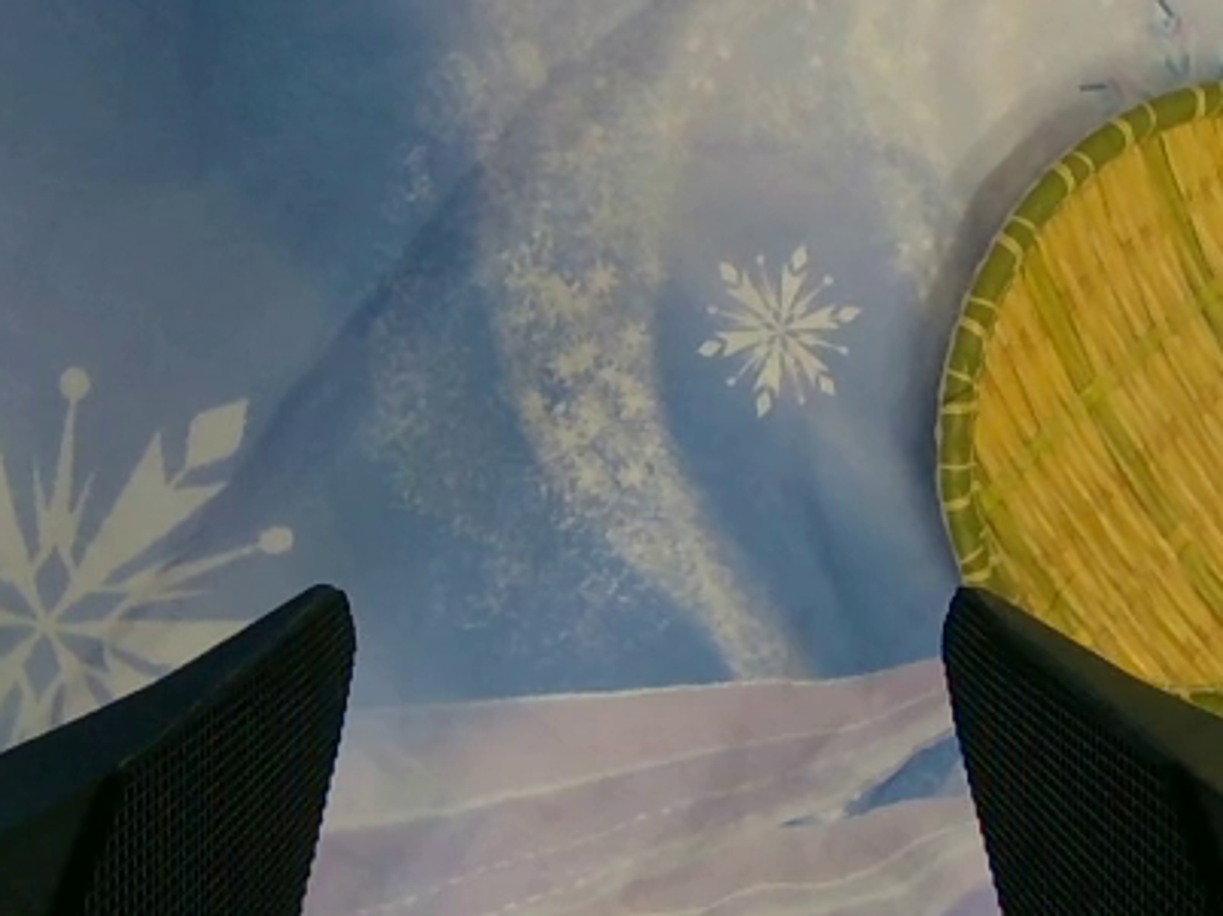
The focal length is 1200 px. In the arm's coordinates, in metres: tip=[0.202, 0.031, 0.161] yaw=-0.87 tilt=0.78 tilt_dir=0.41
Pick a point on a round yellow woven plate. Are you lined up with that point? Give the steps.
Round yellow woven plate: at (1212, 384)
Where the gripper would land if lowered vertically: (480, 470)
Error right in the image ≈ 0.205 m
Error up in the image ≈ 0.020 m
Image right, in the arm's axes = (cos(yaw), sin(yaw)) = (cos(-0.87), sin(-0.87)) = (0.645, -0.764)
Image up, in the arm's axes = (-sin(yaw), cos(yaw)) = (0.764, 0.645)
Move = error right × image right + error up × image up = 0.205 × (0.645, -0.764) + 0.020 × (0.764, 0.645) = (0.148, -0.144) m
Goal = tip + move = (0.202, 0.031) + (0.148, -0.144) = (0.350, -0.113) m
Distance to move = √(0.148² + (-0.144)²) = 0.206 m
Lined up (within 0.02 m)? 0.206 ≥ 0.02, so no
